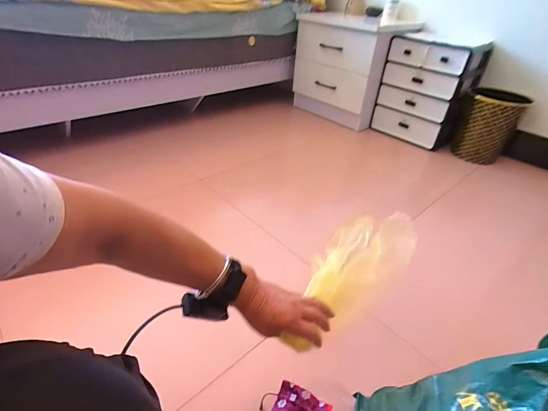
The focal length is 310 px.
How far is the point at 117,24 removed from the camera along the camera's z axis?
3.332 ft

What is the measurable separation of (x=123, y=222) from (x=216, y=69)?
3.956ft

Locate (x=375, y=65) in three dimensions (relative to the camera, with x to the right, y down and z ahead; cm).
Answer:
(42.5, -58.9, 130.1)

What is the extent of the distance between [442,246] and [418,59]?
745mm

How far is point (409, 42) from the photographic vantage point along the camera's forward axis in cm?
119.8

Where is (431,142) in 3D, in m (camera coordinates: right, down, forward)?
(0.675, -0.268, 1.327)

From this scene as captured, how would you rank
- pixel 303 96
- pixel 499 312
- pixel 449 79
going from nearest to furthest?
pixel 449 79
pixel 499 312
pixel 303 96

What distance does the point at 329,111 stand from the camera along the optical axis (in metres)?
1.593

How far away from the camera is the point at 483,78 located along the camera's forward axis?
1261mm

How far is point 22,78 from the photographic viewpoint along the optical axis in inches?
37.26

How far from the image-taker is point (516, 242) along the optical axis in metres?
1.233

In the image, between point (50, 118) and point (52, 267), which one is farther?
point (50, 118)

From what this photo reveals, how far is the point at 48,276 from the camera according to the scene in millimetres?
343

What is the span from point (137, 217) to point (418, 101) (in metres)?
1.314

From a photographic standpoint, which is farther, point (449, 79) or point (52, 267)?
point (449, 79)

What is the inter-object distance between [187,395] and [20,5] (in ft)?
3.504

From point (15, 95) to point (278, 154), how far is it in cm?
89.3

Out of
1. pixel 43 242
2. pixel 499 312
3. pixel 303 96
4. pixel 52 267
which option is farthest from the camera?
pixel 303 96

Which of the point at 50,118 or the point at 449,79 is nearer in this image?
the point at 50,118

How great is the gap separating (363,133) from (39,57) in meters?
1.303

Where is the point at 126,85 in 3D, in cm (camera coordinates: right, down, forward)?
(-55.3, -44.9, 116.3)

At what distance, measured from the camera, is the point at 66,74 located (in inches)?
40.13

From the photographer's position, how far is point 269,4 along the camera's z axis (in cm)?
127.9
